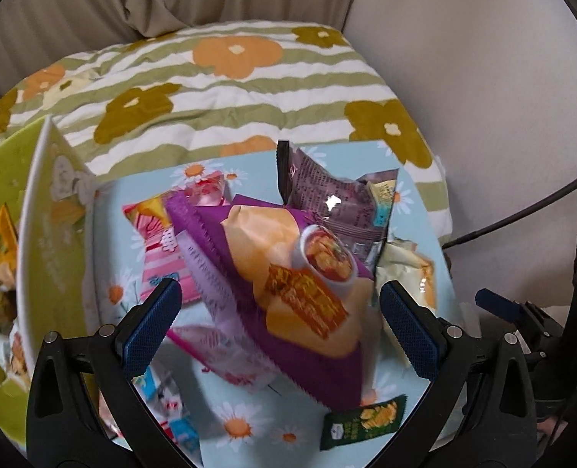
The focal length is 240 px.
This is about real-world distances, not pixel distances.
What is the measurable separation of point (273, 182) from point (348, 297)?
0.183 m

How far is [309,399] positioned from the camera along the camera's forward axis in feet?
0.604

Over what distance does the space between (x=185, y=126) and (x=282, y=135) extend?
0.769ft

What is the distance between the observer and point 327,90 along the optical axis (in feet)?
1.895

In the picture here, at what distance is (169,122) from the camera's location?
1.504ft

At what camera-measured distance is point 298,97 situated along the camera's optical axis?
0.562m

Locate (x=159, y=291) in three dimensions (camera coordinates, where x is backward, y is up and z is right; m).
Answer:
(-0.088, -0.026, -0.055)

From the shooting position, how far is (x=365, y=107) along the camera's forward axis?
22.31 inches

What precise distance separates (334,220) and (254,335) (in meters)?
0.106

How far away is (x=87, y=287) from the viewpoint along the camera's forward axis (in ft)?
0.536

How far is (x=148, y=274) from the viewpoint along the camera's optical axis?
0.153 m

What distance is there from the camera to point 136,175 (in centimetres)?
24.9

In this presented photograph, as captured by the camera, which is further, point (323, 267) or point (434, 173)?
point (434, 173)

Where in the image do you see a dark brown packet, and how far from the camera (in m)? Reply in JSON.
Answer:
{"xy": [332, 206], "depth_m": 0.173}

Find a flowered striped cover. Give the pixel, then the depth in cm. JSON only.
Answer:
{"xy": [225, 80], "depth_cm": 54.0}

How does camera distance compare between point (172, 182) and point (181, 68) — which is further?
point (181, 68)

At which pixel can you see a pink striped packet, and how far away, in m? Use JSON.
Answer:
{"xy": [160, 256], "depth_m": 0.155}

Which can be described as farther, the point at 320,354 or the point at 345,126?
the point at 345,126

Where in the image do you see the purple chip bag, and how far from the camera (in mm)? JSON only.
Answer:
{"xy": [282, 287], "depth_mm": 100}

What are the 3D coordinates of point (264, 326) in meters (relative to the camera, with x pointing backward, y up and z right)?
(-0.097, -0.041, -0.010)

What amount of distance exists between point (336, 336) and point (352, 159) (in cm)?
24.6
